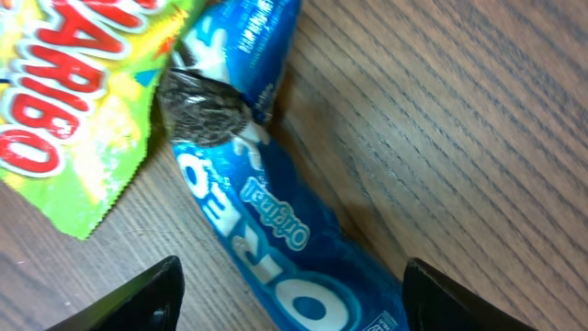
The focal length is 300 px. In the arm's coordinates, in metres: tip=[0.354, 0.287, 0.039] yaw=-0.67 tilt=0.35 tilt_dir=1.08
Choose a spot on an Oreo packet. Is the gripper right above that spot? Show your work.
Oreo packet: at (323, 288)
Where the gripper would land: (292, 262)
Error right in the image ≈ 0.011 m
Error up in the image ≈ -0.009 m
Image right, in the arm's axes = (cos(yaw), sin(yaw)) = (cos(-0.67), sin(-0.67)) = (0.784, -0.621)
Image up, in the arm's axes = (-sin(yaw), cos(yaw)) = (0.621, 0.784)
Move = error right * image right + error up * image up = 0.011 * (0.784, -0.621) + (-0.009) * (0.621, 0.784) = (0.003, -0.014) m
Target = tip + move = (0.354, 0.287) + (0.003, -0.014) = (0.357, 0.273) m
Distance to move = sqrt(0.003^2 + (-0.014)^2) = 0.014 m
Lined up (within 0.02 m)? 0.014 < 0.02, so yes
